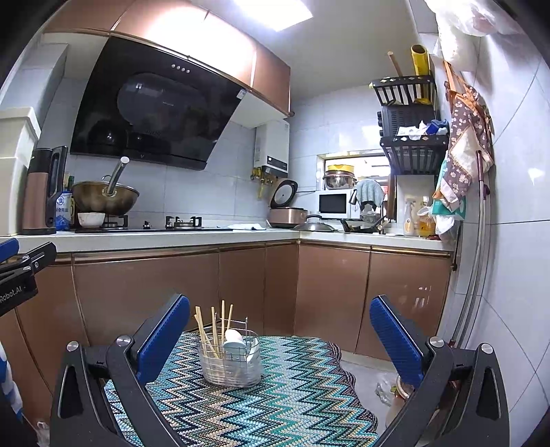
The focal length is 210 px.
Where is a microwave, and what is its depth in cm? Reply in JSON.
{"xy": [333, 202], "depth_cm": 172.3}
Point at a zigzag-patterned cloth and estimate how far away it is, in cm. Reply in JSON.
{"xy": [304, 401], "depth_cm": 36.0}
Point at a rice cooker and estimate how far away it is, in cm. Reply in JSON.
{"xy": [283, 216], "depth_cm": 171.4}
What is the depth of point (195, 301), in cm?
74.0
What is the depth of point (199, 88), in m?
0.846
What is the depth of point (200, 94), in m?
0.875
